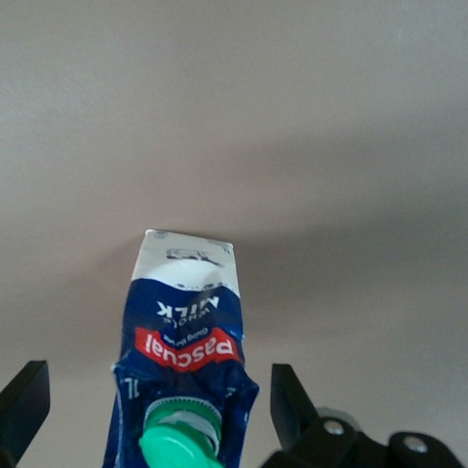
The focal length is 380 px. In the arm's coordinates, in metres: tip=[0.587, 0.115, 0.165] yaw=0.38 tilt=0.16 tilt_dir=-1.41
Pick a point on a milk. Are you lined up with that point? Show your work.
Milk: pixel (186, 312)
Where the gripper would land: (163, 372)
Offset right in the picture ≈ 0.009 m
Offset up in the picture ≈ 0.010 m
Picture right, in the arm's axes = (cos(yaw), sin(yaw)) = (cos(0.38), sin(0.38)) = (0.929, 0.371)
Picture up, in the arm's axes = (-sin(yaw), cos(yaw)) = (-0.371, 0.929)
Move = offset right * picture right + offset up * picture up = 0.009 * (0.929, 0.371) + 0.010 * (-0.371, 0.929) = (0.005, 0.013) m
Goal = tip + move = (0.587, 0.115) + (0.005, 0.013) = (0.592, 0.128) m
Length of the move = sqrt(0.005^2 + 0.013^2) = 0.014 m
Lined up (within 0.02 m)? 0.014 < 0.02, so yes
